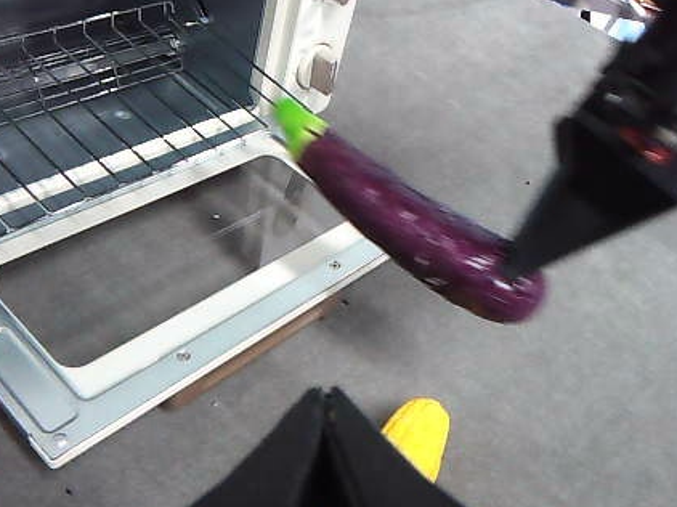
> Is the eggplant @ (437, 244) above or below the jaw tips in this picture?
above
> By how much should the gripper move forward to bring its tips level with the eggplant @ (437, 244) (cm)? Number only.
24.2
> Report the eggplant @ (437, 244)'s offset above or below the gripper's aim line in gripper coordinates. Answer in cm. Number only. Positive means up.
-4.8
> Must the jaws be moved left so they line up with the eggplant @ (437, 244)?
no
